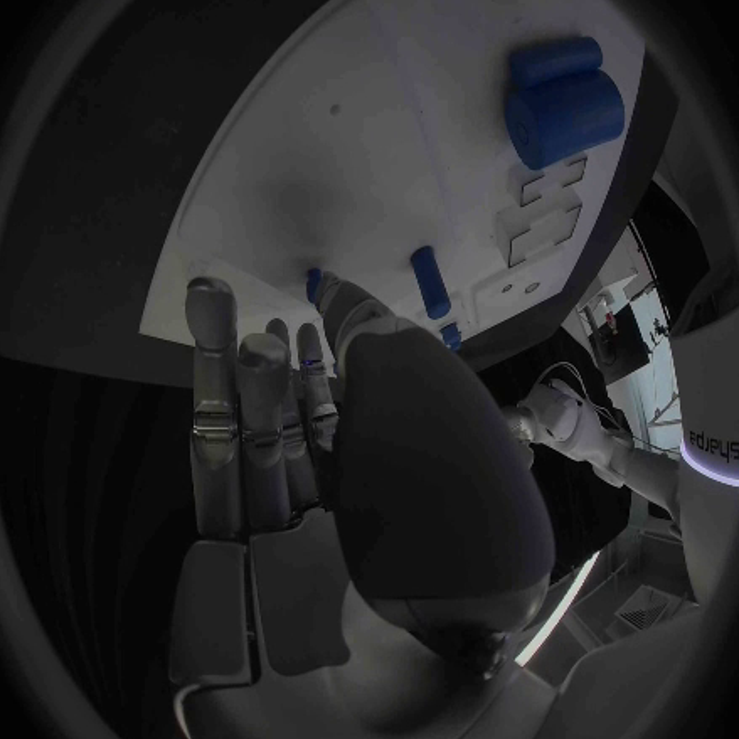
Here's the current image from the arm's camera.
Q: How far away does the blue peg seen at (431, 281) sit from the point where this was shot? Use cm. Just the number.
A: 13.6
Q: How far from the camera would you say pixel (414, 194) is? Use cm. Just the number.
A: 10.5
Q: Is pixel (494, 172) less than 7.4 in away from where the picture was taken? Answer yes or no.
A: Yes.
